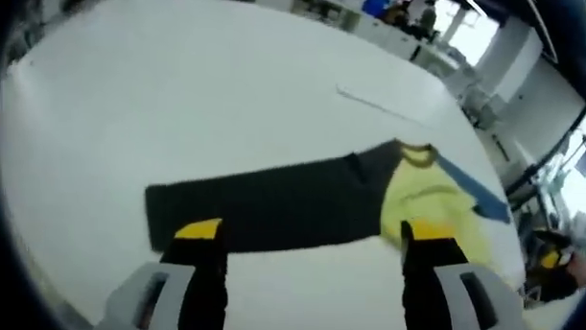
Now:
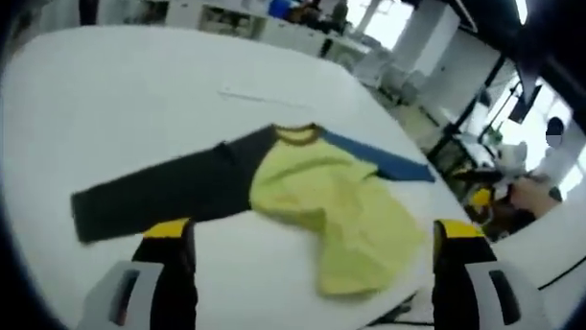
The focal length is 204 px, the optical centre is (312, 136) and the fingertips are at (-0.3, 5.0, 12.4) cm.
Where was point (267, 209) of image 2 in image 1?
[394, 237]
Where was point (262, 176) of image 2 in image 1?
[390, 199]
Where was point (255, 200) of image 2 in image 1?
[384, 226]
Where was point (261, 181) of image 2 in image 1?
[389, 204]
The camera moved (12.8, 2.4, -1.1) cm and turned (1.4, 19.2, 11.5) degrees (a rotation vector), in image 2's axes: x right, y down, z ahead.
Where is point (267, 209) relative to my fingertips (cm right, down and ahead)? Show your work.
Match in image 1: (394, 237)
Lens distortion: too large to triangulate
Depth by eye ≈ 29.9 cm
Right of the camera ≈ -7.1 cm
Down from the camera ≈ 11.4 cm
Offset = (right, down, depth) − fingertips = (-7.1, 11.4, 29.9) − (-0.3, 5.0, 12.4) = (-6.8, 6.4, 17.5) cm
Would the fingertips close on that exact spot? no
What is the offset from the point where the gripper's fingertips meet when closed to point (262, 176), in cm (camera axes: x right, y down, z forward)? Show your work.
Match in image 1: (390, 199)
Lens distortion: too large to triangulate
Depth by eye ≈ 34.3 cm
Right of the camera ≈ -8.8 cm
Down from the camera ≈ 7.0 cm
Offset = (right, down, depth) − fingertips = (-8.8, 7.0, 34.3) − (-0.3, 5.0, 12.4) = (-8.5, 2.0, 21.9) cm
Would the fingertips close on that exact spot? no
